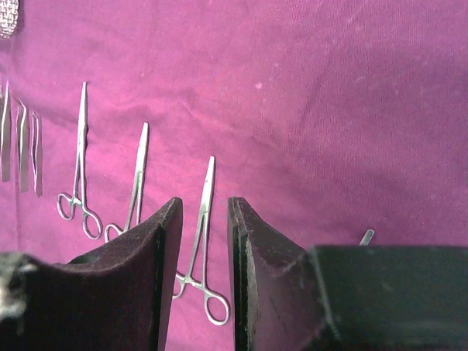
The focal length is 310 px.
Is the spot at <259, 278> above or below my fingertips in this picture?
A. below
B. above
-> A. below
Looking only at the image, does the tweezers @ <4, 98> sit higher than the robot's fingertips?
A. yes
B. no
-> A. yes
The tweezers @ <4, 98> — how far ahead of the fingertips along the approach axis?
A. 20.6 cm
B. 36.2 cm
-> A. 20.6 cm
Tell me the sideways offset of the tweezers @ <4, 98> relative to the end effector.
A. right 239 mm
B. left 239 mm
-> B. left 239 mm
